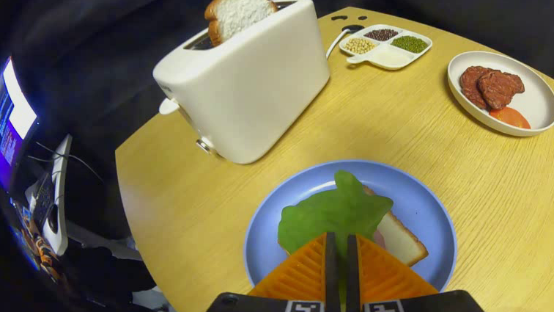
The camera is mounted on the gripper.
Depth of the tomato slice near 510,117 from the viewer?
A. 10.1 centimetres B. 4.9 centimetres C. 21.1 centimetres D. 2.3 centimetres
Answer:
C
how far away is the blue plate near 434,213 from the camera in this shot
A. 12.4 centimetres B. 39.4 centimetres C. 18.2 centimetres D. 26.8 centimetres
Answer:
C
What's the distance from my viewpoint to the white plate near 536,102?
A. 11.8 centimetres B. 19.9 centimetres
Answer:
B
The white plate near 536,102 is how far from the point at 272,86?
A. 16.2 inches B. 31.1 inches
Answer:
A
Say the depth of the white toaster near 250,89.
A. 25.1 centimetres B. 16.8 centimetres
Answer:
A
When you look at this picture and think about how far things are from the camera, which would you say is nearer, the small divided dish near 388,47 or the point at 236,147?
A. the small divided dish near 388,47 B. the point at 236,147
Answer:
B
